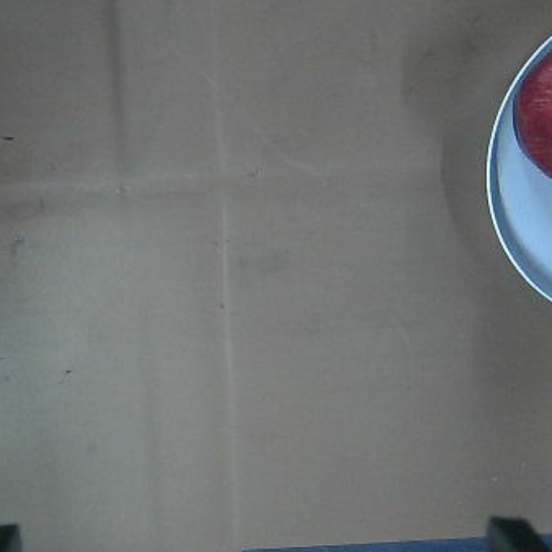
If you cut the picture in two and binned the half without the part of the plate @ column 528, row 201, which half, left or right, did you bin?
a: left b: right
a
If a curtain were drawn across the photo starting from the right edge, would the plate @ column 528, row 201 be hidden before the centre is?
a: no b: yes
b
